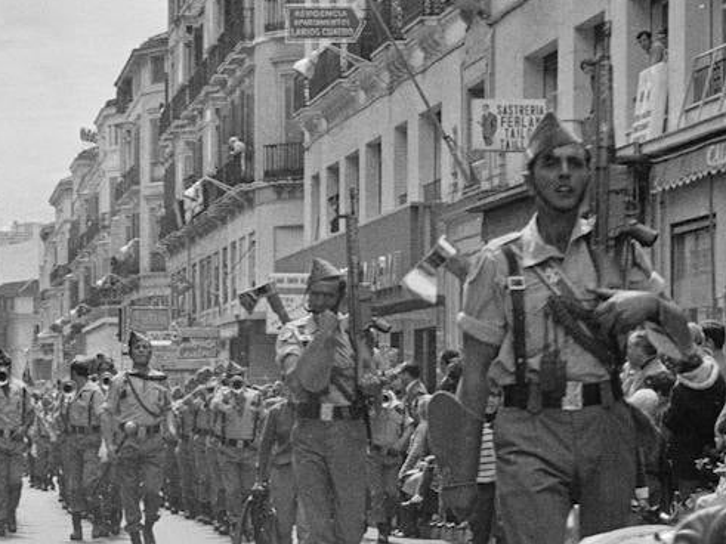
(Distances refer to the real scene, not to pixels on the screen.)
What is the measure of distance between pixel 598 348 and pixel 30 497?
3630cm

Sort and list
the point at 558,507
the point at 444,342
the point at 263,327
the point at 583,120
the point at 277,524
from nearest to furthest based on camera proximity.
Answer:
the point at 558,507
the point at 277,524
the point at 583,120
the point at 444,342
the point at 263,327

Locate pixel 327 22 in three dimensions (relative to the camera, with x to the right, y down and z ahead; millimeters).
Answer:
(-643, -4420, 41749)

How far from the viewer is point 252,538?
23.3m

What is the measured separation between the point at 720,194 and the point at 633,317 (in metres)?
19.4

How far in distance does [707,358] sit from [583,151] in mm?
778

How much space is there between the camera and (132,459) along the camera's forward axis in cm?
2185

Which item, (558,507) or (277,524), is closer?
(558,507)

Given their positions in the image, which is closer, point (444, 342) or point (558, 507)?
point (558, 507)

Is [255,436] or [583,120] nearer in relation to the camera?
[255,436]

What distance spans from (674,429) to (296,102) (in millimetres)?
42375

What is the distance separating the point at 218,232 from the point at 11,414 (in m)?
48.2

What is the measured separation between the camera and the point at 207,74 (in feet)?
245

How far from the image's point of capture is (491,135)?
33.4 m

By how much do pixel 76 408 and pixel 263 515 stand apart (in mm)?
4535

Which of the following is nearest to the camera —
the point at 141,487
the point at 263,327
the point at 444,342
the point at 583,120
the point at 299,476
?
the point at 299,476

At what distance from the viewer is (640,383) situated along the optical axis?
1795 cm

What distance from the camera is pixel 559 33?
33810mm

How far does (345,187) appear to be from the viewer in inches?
2034

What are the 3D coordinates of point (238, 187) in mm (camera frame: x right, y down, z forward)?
(-3515, -2402, 65932)

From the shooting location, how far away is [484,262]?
302 inches

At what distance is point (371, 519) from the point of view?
992 inches

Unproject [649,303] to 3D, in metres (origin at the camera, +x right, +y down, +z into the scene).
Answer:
(0.89, 0.10, 7.31)
